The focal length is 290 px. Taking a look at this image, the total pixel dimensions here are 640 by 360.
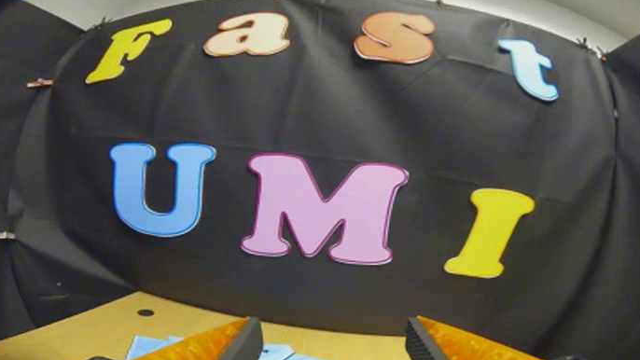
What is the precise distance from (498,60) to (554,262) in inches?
28.76

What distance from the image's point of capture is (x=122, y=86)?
69.7cm

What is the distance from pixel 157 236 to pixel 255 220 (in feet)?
1.066

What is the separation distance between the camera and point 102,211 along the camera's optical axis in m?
0.688

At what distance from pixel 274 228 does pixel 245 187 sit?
0.466 ft

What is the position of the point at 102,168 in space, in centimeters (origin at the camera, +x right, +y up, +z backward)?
(-68.7, 7.8, -67.3)

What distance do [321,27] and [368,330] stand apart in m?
1.029

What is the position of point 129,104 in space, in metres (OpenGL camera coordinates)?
(-0.612, 0.305, -0.705)

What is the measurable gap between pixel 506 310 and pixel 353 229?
0.585m

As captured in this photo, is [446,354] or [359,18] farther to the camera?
[359,18]

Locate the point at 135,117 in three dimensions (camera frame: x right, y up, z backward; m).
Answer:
(-0.574, 0.250, -0.709)

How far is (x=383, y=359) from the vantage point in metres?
0.601

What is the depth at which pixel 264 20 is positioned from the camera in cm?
72.5

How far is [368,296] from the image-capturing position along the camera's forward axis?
700 mm

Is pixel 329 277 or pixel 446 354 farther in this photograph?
pixel 329 277

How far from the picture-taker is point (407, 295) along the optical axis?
2.256 ft

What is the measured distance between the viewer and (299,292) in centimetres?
71.8

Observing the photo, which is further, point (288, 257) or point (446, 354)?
point (288, 257)

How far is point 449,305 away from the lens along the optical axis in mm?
672

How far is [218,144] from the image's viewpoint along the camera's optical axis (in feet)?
2.347

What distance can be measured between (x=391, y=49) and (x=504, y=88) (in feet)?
1.112
